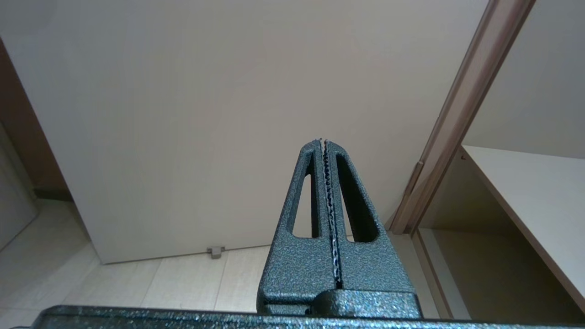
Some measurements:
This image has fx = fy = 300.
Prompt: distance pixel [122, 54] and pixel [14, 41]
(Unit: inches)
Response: That's roughly 6.3 in.

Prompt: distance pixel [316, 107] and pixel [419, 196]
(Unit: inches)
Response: That's roughly 19.0 in.

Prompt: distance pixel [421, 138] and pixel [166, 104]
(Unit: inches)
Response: That's roughly 24.9 in.

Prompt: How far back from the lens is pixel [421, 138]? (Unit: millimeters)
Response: The camera is 784 mm from pixel [421, 138].

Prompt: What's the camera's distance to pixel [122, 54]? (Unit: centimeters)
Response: 52.5 cm.

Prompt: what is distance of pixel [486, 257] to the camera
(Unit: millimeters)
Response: About 907 mm.

